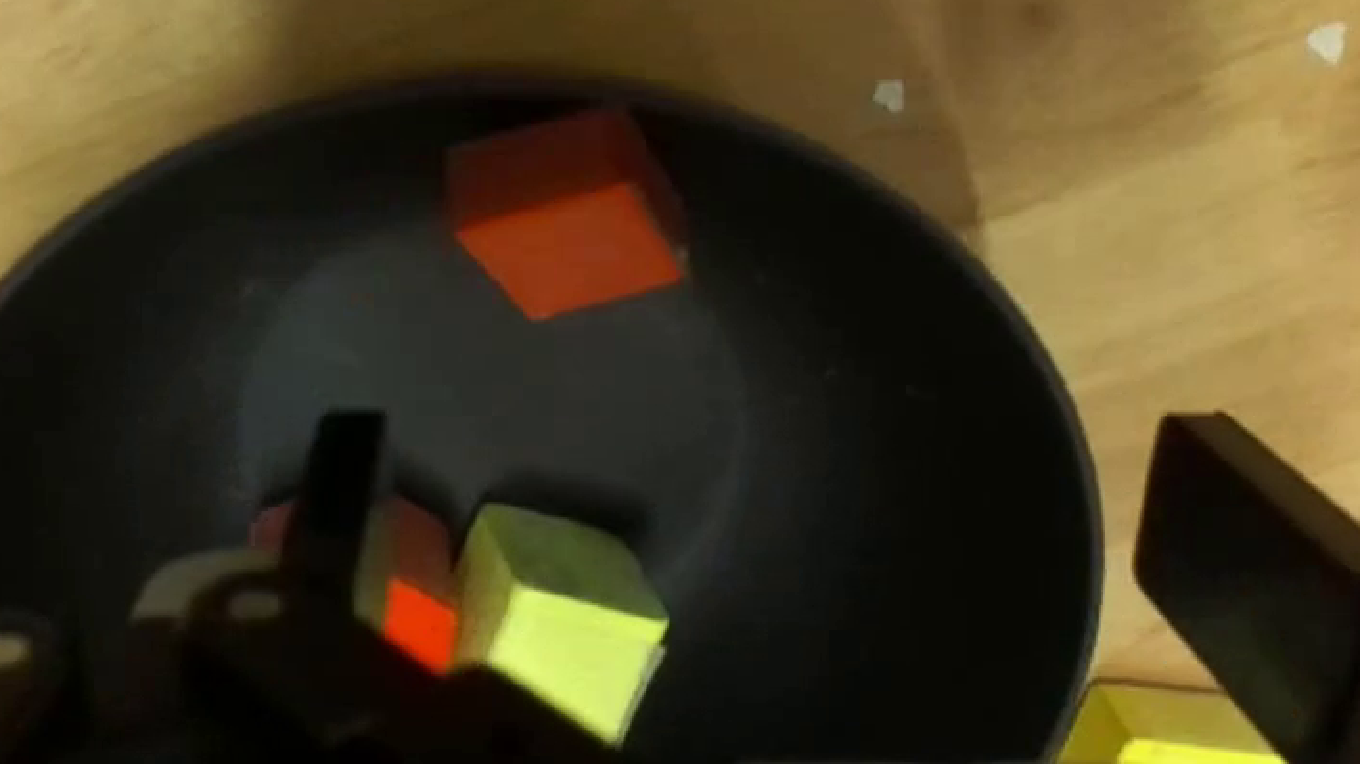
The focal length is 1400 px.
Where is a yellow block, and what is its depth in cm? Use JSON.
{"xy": [562, 617], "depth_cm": 23.2}
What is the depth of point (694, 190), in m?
0.216
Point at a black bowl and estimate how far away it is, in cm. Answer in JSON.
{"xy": [485, 385], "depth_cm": 25.2}
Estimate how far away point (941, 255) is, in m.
0.183
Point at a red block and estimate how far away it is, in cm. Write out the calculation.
Location: (567, 217)
Edge pixels: (458, 245), (669, 187)
Span in pixels = √((669 - 458)² + (245 - 187)²) = 219 px
True span ≈ 3.2 cm
Distance = focal length × true span / span in pixels = 1400 × 3.2 / 219 = 20.5 cm
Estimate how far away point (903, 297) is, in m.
0.203
